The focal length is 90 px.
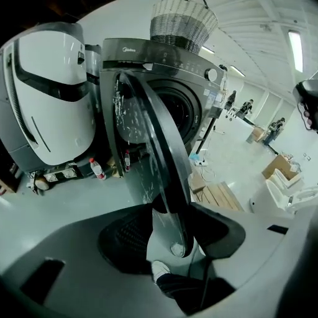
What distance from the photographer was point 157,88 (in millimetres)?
346

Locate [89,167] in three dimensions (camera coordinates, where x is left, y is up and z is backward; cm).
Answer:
(52.0, -6.3, -62.9)

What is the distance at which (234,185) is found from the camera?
3.940 ft

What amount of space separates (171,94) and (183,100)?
80 mm

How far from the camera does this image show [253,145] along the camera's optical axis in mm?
2444

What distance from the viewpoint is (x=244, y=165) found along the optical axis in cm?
156.7

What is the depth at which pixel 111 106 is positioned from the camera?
35.7 centimetres

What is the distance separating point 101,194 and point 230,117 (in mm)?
3594

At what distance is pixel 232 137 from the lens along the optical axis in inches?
97.21

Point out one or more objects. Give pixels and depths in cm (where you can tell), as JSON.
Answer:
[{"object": "wicker basket", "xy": [181, 18]}, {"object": "open drum", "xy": [181, 105], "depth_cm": 44.3}]

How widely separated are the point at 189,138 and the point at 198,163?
2.928 feet

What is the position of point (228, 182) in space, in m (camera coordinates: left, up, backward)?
(-1.074, -0.383, -1.214)

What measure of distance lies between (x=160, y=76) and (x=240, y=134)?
10.856 feet

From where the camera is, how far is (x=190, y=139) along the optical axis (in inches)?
24.62

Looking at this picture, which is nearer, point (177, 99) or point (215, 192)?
point (177, 99)

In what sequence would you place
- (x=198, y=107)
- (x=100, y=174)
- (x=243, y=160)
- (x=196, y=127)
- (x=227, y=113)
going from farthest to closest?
(x=227, y=113)
(x=243, y=160)
(x=100, y=174)
(x=196, y=127)
(x=198, y=107)

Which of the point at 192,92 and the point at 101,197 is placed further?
the point at 101,197

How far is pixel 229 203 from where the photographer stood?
842mm
